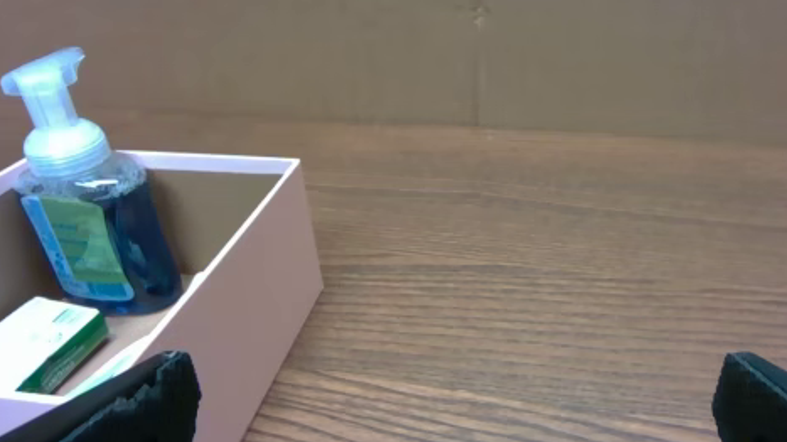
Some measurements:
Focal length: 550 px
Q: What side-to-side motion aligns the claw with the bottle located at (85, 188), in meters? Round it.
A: Left: 0.22 m.
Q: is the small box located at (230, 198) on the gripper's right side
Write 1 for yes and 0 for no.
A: 0
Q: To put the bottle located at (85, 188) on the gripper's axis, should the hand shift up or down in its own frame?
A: Down.
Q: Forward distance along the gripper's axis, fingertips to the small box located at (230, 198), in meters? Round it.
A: About 0.26 m.
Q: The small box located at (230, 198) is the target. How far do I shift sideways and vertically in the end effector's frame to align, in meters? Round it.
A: Left: 0.15 m and down: 0.09 m.
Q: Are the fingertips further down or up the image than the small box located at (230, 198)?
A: Down.
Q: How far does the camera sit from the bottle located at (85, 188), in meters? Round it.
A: About 0.33 m.
